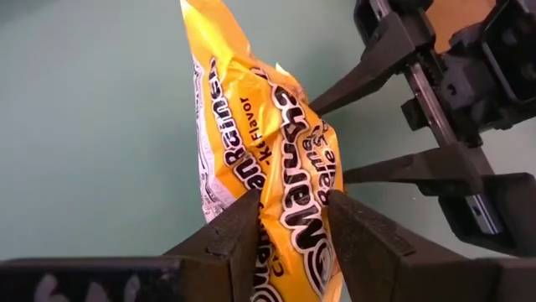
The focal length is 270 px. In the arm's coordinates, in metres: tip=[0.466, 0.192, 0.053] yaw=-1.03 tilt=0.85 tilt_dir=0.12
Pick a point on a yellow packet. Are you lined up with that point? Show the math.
Yellow packet: at (268, 159)
Where the gripper would land if it went straight down: (295, 201)
Offset right in the picture ≈ -0.014 m
Offset up in the picture ≈ 0.014 m
Picture right, in the arm's axes = (cos(yaw), sin(yaw)) = (cos(-1.03), sin(-1.03)) = (0.515, -0.857)
Picture up, in the arm's axes = (-sin(yaw), cos(yaw)) = (0.857, 0.515)
Move = offset right · picture right + offset up · picture up = -0.014 · (0.515, -0.857) + 0.014 · (0.857, 0.515) = (0.005, 0.019) m
Goal = tip + move = (0.466, 0.192) + (0.005, 0.019) = (0.471, 0.211) m
Length of the move = √(0.005² + 0.019²) = 0.01965 m
Lined up (within 0.02 m)? 0.01965 < 0.02, so yes
